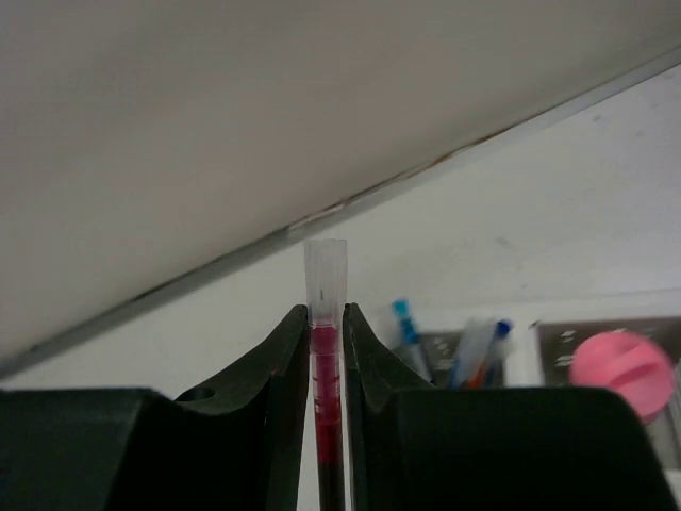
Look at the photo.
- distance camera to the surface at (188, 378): 50.1 cm
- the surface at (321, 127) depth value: 45.8 cm
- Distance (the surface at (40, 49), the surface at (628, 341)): 47.1 cm
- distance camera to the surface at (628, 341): 19.5 cm
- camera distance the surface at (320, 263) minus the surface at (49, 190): -29.9 cm
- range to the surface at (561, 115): 47.3 cm
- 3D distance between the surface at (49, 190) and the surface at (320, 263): 43.7 cm
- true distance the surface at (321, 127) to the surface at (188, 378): 33.1 cm
